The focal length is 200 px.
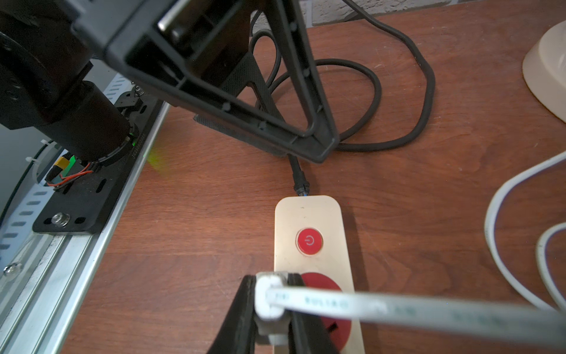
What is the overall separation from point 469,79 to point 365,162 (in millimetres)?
157

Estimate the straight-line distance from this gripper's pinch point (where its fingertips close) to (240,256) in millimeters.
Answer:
67

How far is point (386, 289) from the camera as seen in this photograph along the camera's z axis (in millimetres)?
130

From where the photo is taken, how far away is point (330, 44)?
28.5 centimetres

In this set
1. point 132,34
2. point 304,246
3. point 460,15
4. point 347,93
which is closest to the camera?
point 132,34

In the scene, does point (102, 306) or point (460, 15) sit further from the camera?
point (460, 15)

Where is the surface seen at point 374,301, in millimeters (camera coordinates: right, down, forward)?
(26, 31, 51)

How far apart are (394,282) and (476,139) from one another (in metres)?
0.144

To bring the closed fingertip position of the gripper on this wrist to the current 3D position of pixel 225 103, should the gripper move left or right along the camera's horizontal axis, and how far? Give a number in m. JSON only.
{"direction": "left", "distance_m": 0.020}

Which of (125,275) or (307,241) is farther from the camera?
(125,275)

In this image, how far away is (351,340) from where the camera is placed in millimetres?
108

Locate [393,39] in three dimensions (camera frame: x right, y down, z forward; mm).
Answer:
(163, -170, 269)

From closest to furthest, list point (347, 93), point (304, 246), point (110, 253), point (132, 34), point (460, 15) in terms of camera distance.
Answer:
point (132, 34) → point (304, 246) → point (110, 253) → point (347, 93) → point (460, 15)

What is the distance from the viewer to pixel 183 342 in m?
0.133

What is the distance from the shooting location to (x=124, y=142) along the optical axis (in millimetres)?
223

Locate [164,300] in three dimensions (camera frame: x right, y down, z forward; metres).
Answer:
(-0.081, 0.089, 0.149)

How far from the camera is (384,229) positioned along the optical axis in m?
0.148

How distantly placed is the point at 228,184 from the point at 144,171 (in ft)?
0.339

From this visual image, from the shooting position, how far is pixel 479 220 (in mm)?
142

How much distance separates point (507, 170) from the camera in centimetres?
15.7

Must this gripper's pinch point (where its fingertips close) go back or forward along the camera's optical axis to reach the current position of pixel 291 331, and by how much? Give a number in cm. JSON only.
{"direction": "back", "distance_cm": 2.4}

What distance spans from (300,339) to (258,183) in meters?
0.134

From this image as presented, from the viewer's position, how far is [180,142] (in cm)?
23.2

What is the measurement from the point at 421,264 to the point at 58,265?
0.296 m

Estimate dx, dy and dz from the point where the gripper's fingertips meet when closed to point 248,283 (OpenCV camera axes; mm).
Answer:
(-10, -13, -21)

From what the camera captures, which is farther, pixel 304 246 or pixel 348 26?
pixel 348 26

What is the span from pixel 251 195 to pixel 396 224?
0.119 metres
